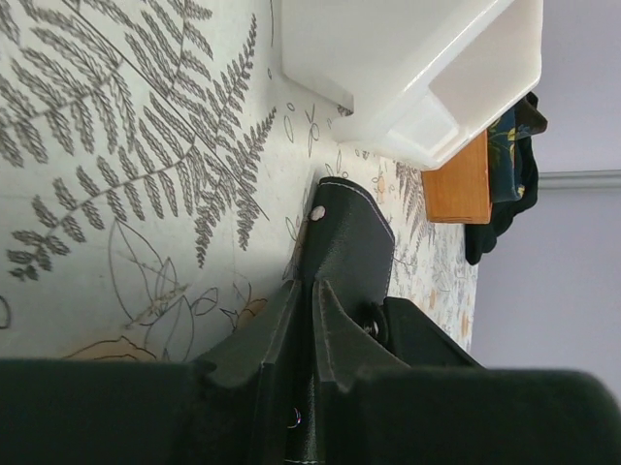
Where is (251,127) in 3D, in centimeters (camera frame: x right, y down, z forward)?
(-1.8, -3.2, 12.7)

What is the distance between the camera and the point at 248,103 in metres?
0.126

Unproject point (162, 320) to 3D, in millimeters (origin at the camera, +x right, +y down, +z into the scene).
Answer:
(-35, 21, 98)

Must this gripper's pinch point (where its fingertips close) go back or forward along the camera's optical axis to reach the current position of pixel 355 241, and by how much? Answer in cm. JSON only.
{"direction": "forward", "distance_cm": 1.9}

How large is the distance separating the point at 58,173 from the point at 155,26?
4.2 cm

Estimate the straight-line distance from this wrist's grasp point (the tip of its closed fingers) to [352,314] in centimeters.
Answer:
3.2

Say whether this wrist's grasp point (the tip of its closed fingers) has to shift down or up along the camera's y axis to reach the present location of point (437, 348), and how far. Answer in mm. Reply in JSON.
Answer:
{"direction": "down", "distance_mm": 28}

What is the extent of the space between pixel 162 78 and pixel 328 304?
0.233 ft

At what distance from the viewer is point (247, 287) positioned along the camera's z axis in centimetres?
12.9

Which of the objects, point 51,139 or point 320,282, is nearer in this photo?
point 51,139

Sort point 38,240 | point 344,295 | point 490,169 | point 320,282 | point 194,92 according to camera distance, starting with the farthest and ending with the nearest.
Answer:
1. point 490,169
2. point 344,295
3. point 320,282
4. point 194,92
5. point 38,240

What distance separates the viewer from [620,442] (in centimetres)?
3.0

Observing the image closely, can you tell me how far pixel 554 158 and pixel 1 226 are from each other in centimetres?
85.5

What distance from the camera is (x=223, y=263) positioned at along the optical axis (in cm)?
11.8

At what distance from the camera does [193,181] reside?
10.6 centimetres

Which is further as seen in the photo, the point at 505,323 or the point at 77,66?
the point at 505,323

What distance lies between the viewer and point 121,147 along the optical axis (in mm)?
87

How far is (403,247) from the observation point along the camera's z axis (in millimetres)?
289

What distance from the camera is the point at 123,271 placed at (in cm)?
8.8

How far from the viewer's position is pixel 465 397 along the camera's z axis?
3.2 centimetres

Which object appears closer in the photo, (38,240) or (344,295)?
(38,240)

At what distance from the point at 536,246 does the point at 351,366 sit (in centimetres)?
79.6

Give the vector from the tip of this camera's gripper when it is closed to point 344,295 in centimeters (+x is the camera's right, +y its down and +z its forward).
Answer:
(1.7, 0.5, 1.5)

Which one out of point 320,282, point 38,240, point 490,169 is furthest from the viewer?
point 490,169

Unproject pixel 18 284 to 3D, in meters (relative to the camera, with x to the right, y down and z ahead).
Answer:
(-0.050, 0.009, 0.070)

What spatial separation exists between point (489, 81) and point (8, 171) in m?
0.200
